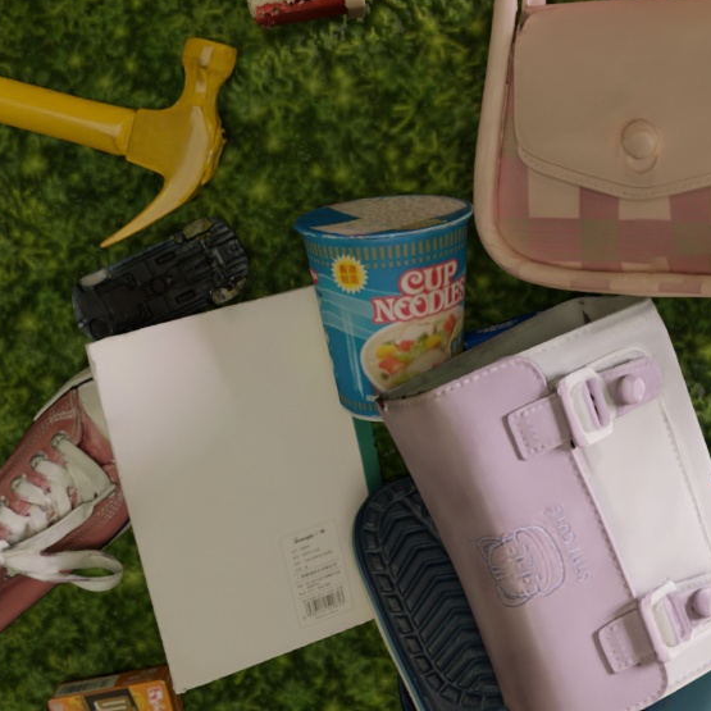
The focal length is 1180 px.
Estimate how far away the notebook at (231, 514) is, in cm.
67.7
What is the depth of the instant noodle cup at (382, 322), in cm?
65.2
